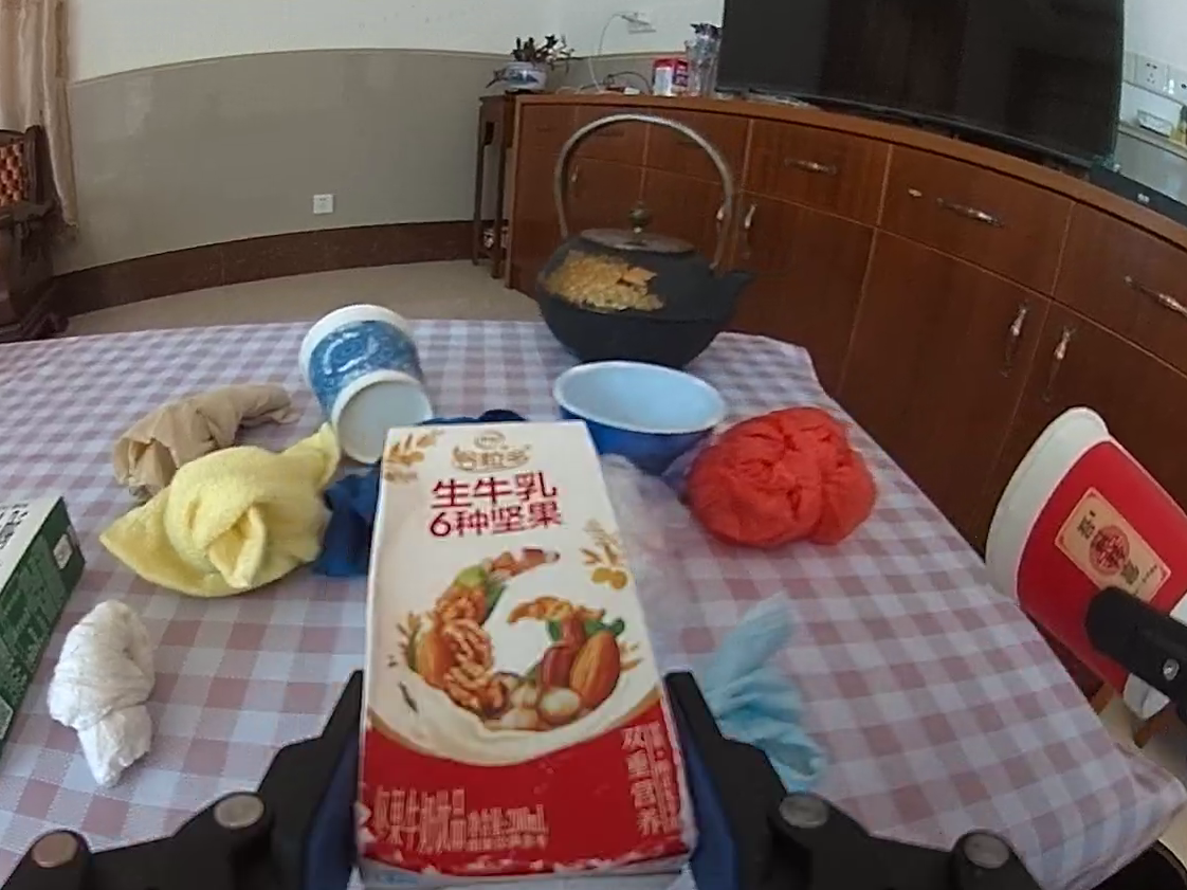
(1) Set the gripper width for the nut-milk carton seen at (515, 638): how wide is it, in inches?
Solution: Roughly 1.9 in.
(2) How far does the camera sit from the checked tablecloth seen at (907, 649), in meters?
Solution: Close to 0.236 m.
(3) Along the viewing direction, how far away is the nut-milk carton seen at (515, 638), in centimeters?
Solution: Depth: 11.1 cm.
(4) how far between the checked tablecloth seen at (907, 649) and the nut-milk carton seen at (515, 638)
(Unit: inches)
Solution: Around 8.3 in.
